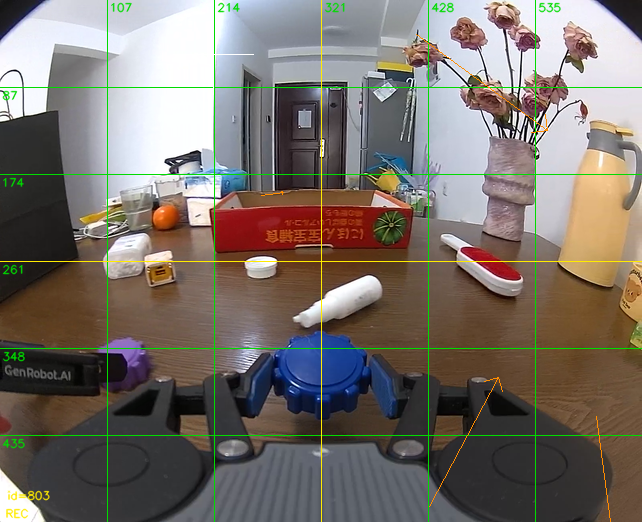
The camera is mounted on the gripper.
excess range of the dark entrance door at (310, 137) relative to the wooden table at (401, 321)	411.4 cm
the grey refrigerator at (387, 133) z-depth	278.5 cm
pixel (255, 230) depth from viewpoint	45.2 cm
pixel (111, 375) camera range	14.5 cm
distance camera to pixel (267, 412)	18.2 cm
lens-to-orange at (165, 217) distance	60.0 cm
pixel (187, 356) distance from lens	22.9 cm
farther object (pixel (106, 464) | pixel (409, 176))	pixel (409, 176)
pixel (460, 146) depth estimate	154.2 cm
